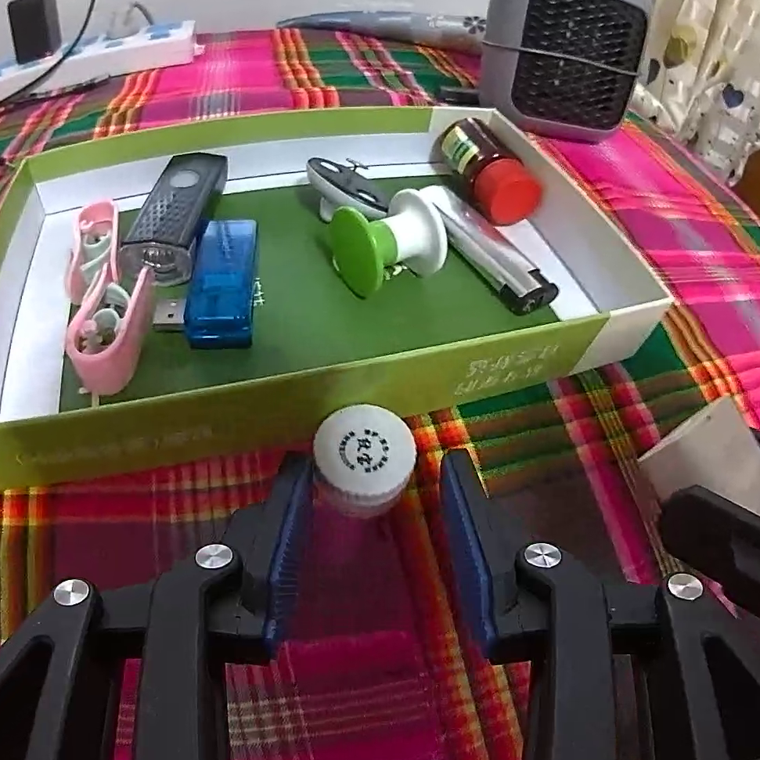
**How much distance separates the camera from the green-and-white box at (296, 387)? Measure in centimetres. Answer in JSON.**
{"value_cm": 11.5}

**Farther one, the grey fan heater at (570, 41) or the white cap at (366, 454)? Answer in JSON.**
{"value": "grey fan heater"}

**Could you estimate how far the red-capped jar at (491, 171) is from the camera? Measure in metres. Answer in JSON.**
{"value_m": 0.203}

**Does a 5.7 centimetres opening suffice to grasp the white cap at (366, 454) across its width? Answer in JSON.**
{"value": true}

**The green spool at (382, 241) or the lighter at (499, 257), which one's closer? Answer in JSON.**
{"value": "green spool"}

